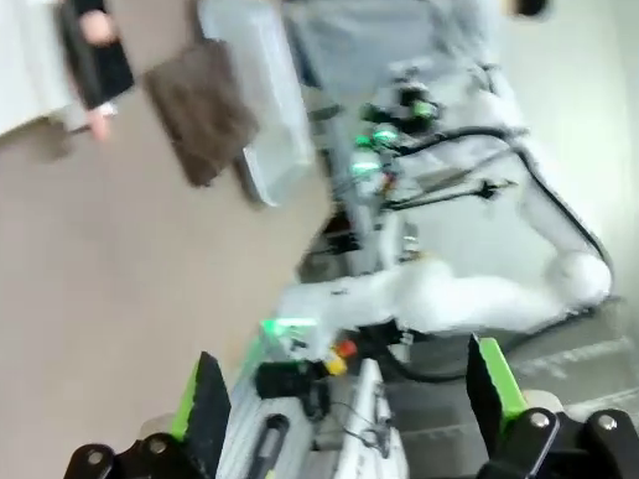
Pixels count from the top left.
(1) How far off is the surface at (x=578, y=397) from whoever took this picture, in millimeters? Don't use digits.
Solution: Three thousand eighty-five millimetres.
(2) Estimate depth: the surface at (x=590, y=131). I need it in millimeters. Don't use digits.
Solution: Three thousand two hundred ninety-two millimetres.
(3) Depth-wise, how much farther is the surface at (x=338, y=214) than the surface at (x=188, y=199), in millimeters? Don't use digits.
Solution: One thousand six hundred eighty-six millimetres.
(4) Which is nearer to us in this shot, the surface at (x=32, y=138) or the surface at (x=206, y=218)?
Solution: The surface at (x=32, y=138).
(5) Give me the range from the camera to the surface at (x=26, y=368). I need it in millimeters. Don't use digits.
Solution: Two hundred seventy-eight millimetres.
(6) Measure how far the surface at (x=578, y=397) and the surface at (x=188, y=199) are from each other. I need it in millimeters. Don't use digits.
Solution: Three thousand six hundred seventy-nine millimetres.
